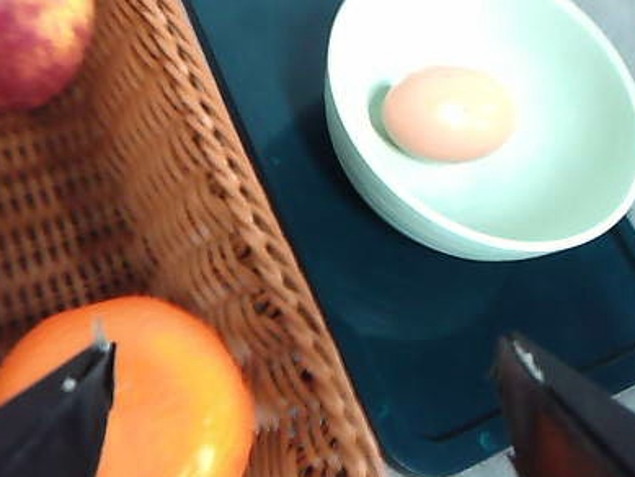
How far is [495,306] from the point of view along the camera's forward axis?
1.075 feet

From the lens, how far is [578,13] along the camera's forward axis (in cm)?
33.3

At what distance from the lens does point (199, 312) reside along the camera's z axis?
256 mm

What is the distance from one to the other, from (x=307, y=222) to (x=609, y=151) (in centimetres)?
13.5

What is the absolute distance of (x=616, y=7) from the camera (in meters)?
0.431

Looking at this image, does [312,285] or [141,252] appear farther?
[312,285]

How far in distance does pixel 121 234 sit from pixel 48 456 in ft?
0.611

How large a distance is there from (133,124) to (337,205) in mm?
97

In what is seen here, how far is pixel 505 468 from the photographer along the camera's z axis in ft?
0.989

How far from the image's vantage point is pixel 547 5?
0.335 metres

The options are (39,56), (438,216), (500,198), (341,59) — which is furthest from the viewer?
(500,198)

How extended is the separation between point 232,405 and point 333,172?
5.69 inches

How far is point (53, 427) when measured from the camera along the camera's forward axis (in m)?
0.101

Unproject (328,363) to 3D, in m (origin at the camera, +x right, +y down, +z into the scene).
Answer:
(0.003, 0.038, 0.229)

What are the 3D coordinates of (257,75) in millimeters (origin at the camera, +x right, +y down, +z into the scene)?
(-28, -75, 337)

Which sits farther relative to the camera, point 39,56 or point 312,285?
point 312,285

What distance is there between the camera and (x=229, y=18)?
34.4 centimetres

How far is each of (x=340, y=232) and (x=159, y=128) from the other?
95 mm

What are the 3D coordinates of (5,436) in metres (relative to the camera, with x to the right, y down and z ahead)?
(-0.039, 0.025, 0.095)

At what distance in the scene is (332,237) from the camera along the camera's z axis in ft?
1.039

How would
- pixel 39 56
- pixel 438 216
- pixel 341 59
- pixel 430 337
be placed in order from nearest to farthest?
1. pixel 39 56
2. pixel 438 216
3. pixel 341 59
4. pixel 430 337

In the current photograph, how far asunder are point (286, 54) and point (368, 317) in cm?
13.1
